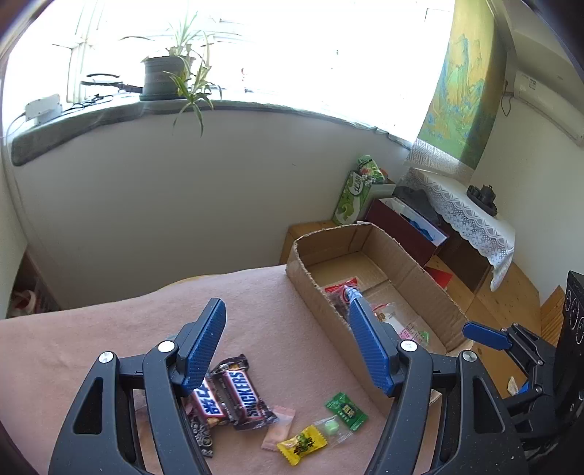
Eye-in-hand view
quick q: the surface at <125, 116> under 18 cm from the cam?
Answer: No.
